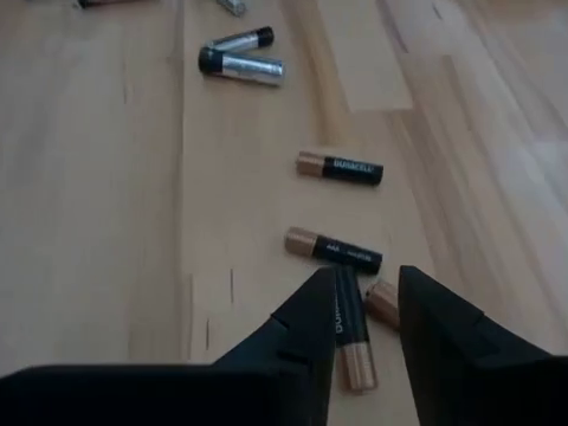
pixel 410,197 farther than pixel 92,349 by: 1.7 inches
pixel 76,259 observed depth: 6.5 inches
depth at pixel 556,266: 6.8 inches
pixel 95,141 distance from lens: 7.9 inches
pixel 333,301 range from camera: 3.4 inches
camera range to pixel 170,282: 6.4 inches
